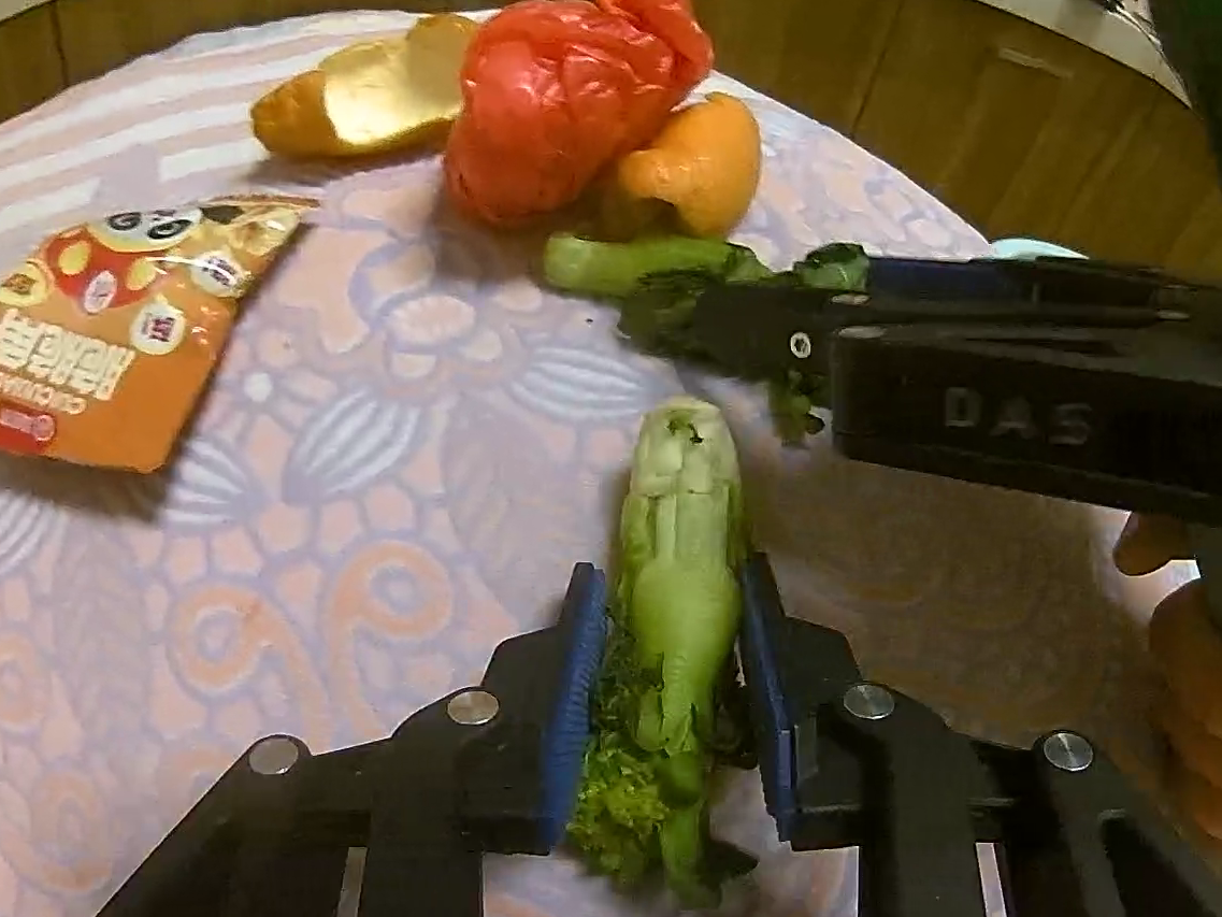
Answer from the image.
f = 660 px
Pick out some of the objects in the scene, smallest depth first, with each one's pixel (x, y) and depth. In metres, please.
orange peel: [703, 168]; 0.174 m
orange peel: [398, 92]; 0.208 m

